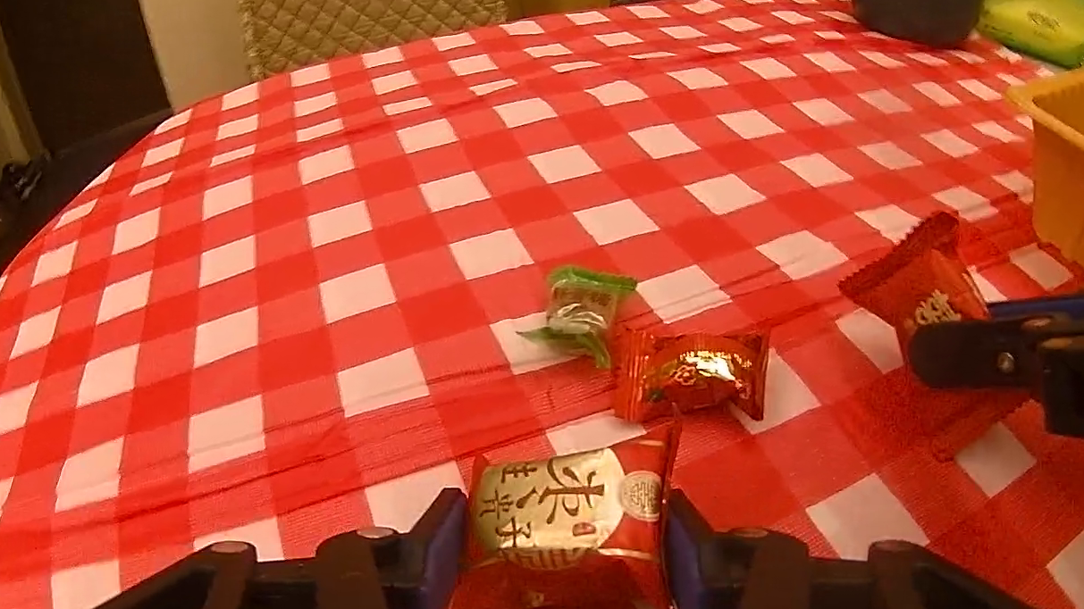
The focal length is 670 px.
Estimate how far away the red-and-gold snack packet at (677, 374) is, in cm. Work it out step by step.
Real span ≈ 4.5 cm
Opposite edges: (618, 374), (765, 376)
Span in the image = √((765 − 618)² + (376 − 374)²) = 147 px
Depth = focal length × real span ÷ span in the image = 670 × 4.5 ÷ 147 = 20.5 cm
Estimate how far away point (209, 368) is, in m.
0.22
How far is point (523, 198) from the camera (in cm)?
29.0
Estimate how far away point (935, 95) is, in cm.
37.8
